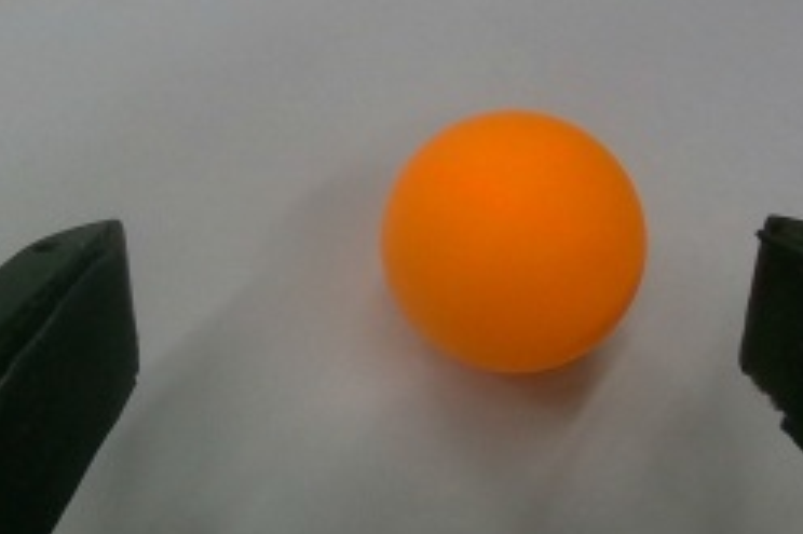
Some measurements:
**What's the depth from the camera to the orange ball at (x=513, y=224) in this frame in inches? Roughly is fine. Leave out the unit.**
4

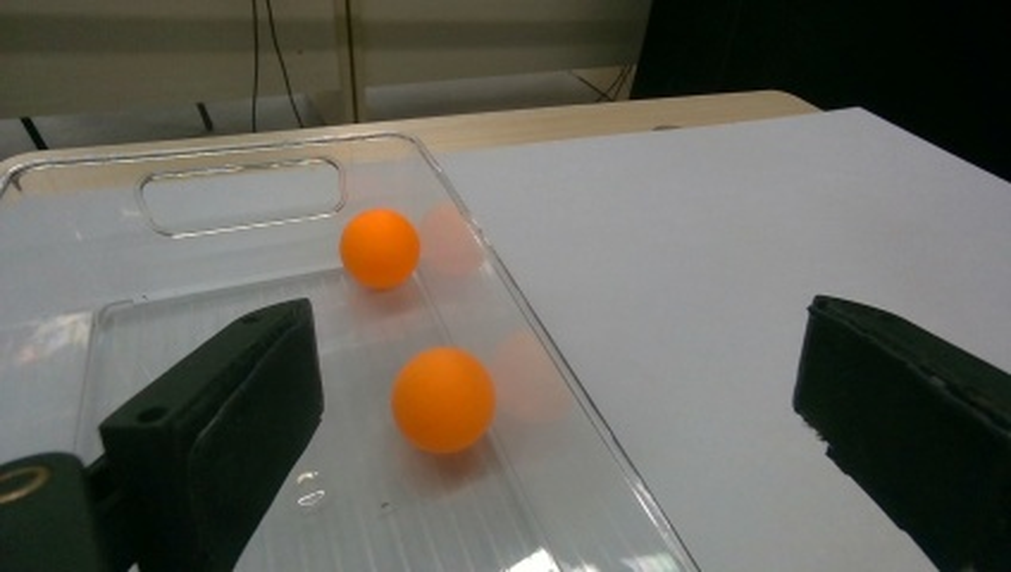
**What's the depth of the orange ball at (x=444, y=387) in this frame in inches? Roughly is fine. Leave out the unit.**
7

